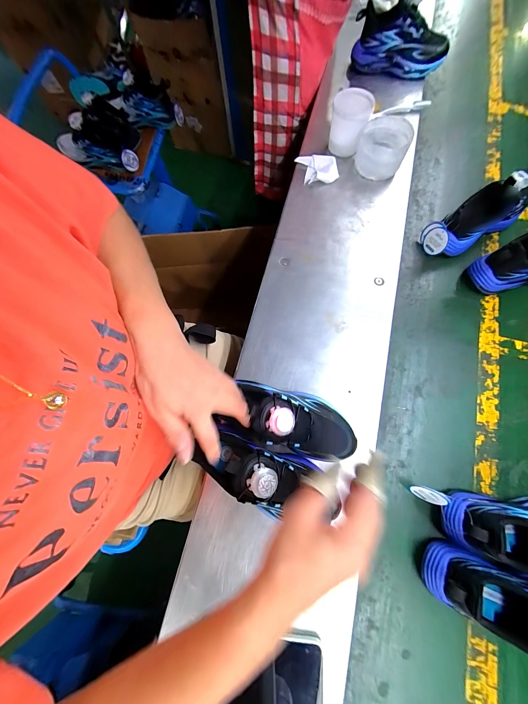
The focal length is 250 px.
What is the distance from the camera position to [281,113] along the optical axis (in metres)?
0.606

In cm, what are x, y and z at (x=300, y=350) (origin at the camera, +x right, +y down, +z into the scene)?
(6.2, -0.3, 42.6)

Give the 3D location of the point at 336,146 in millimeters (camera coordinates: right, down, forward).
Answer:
(152, -433, 532)

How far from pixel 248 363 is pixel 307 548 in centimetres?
27.4

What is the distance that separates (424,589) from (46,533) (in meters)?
0.461

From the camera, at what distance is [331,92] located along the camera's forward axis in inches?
25.68

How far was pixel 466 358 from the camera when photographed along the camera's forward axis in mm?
433

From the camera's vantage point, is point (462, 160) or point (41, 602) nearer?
point (41, 602)

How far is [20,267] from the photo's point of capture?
152mm

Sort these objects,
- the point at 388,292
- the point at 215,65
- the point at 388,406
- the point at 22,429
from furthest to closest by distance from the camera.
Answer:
the point at 215,65, the point at 388,292, the point at 388,406, the point at 22,429

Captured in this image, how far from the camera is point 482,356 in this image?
431 millimetres

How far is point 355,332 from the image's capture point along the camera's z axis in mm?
430

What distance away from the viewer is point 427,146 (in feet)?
1.851

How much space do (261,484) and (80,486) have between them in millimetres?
163

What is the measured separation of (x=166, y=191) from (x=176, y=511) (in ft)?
4.037

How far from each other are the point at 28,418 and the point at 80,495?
0.065 m

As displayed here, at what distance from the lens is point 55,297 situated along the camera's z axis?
170 mm

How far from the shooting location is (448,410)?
16.04 inches

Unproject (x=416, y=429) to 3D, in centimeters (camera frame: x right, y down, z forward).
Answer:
(24.3, 12.4, 40.3)

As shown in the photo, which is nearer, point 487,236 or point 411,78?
point 487,236

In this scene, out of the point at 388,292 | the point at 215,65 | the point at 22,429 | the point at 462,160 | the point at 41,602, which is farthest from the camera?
the point at 215,65

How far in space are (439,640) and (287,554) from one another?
0.343 m

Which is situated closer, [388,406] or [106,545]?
[388,406]
